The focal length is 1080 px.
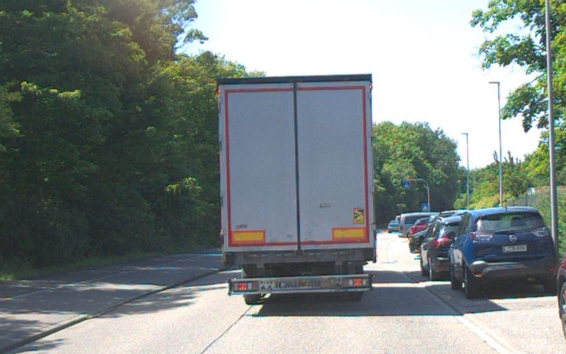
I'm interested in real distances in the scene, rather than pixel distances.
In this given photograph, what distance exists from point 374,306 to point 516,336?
17.1ft

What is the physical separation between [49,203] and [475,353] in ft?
90.5

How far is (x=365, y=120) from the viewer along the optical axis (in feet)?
56.3

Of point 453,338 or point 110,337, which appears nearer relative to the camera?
point 453,338

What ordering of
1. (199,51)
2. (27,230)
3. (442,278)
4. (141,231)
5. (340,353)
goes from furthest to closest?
(199,51), (141,231), (27,230), (442,278), (340,353)

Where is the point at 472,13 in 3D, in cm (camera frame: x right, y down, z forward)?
(637, -523, 3623)

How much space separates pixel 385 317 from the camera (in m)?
16.6

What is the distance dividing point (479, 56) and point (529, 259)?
19.1 metres

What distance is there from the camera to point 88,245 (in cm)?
4083

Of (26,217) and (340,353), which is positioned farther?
(26,217)

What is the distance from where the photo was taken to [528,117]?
1480 inches

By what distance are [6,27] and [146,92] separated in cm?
1073

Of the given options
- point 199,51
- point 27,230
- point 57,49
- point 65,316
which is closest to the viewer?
point 65,316

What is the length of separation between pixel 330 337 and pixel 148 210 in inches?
1715

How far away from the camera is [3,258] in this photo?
3481cm

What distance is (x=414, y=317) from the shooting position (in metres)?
16.6

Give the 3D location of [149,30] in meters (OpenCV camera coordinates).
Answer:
(-6.13, -6.45, 50.78)

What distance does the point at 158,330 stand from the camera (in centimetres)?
1688

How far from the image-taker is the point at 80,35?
33.3 metres

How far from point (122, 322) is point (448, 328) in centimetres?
613

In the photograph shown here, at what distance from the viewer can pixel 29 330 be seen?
1711 centimetres

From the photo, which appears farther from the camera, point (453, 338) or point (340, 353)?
point (453, 338)

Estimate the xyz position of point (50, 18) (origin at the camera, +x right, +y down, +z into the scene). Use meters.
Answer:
(-6.67, -4.34, 31.79)
